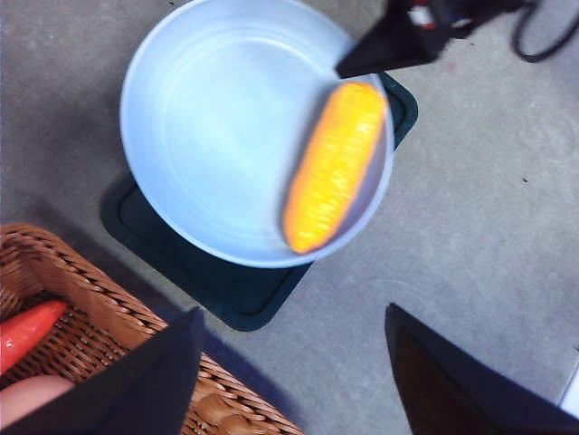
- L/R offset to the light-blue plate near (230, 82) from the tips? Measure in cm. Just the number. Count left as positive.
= +5.6
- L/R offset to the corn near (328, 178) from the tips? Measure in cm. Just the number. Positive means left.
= -2.4
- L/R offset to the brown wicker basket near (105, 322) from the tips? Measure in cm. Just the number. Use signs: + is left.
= +13.6
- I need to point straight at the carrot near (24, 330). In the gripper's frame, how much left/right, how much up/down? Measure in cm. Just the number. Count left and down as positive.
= (+18.5, +9.8)
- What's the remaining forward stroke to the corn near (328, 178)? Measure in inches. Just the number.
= 8.0
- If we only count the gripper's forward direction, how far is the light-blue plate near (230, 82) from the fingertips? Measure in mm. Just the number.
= 253
